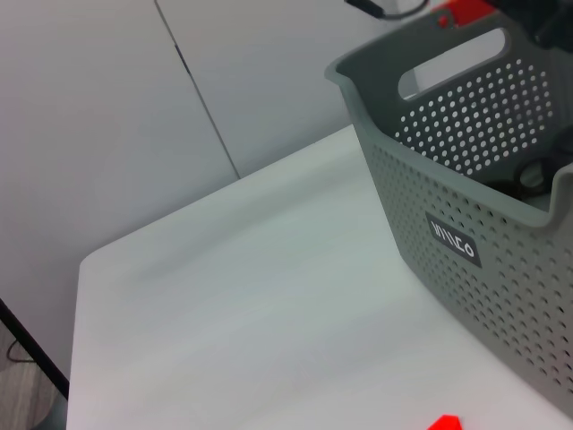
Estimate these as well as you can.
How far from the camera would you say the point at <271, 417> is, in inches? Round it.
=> 16 inches
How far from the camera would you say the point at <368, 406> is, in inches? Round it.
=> 15 inches
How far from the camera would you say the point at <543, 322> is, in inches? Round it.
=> 11 inches
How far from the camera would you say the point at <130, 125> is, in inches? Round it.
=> 31 inches
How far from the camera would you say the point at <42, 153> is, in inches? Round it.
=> 30 inches
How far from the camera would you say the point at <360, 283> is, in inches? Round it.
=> 20 inches
